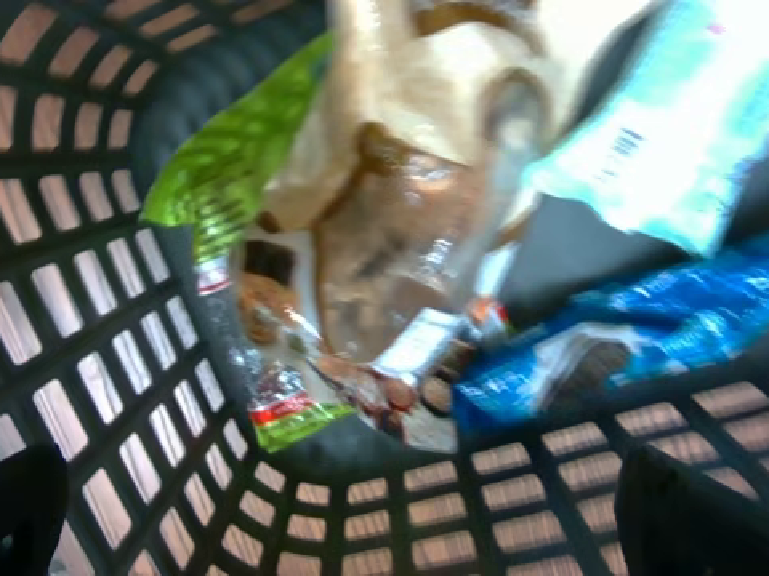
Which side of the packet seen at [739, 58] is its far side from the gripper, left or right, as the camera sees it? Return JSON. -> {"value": "right"}
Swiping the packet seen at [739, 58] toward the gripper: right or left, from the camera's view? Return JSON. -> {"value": "left"}
